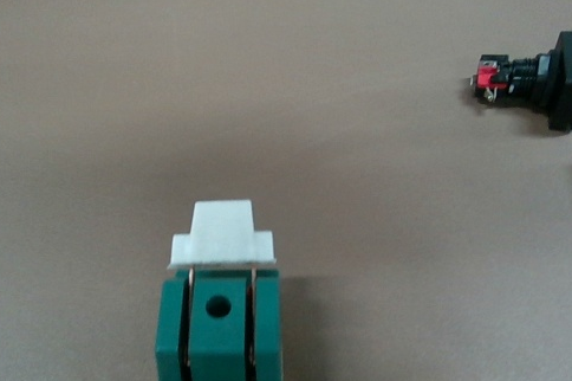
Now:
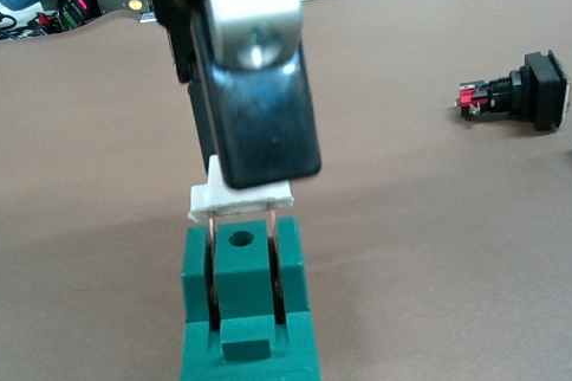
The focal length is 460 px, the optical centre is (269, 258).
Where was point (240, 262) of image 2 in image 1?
[215, 339]
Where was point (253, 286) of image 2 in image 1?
[226, 364]
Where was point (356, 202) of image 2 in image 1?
[345, 205]
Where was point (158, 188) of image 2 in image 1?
[136, 156]
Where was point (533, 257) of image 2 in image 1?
[510, 301]
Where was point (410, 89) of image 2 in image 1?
[426, 43]
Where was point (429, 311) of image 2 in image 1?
[398, 355]
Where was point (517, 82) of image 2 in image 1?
[543, 69]
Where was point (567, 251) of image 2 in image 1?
[544, 297]
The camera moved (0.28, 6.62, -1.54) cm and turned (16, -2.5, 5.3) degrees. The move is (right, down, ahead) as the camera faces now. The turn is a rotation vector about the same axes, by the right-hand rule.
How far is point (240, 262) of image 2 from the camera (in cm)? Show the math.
Same point in image 1: (215, 339)
Lens distortion: small
Corrected for the turn = (215, 339) rotated by (-16, 2.5, -5.3) degrees = (246, 486)
Disparity in y = 486 - 262 = 224 px
Pixels from centre = 486 - 258 = 228 px
Depth = (focal length * move down - pixels from centre * move ahead) / disparity = (460 * 6.62 - 228 * (-1.54)) / 224 = (3045.2 - (-351.12)) / 224 = 3396.32 / 224 = 15.2 cm
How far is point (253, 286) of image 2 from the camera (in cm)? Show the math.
Same point in image 1: (226, 364)
Lens distortion: small
Corrected for the turn = (226, 364) rotated by (-16, 2.5, -5.3) degrees = (260, 515)
Disparity in y = 515 - 286 = 229 px
Pixels from centre = 515 - 258 = 257 px
Depth = (focal length * move down - pixels from centre * move ahead) / disparity = (460 * 6.62 - 257 * (-1.54)) / 229 = (3045.2 - (-395.78)) / 229 = 3440.98 / 229 = 15.0 cm
